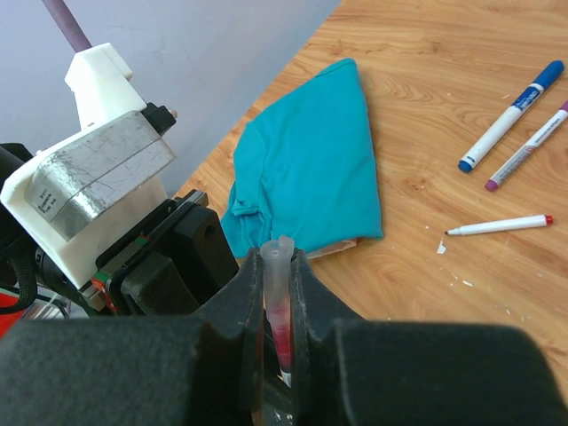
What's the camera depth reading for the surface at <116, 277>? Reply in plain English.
The camera is 0.141m from the surface at <116, 277>.
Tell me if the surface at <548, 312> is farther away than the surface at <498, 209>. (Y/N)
N
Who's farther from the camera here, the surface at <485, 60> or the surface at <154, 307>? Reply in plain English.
The surface at <485, 60>, by depth.
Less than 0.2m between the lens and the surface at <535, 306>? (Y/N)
N
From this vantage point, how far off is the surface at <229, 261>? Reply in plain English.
0.182m.
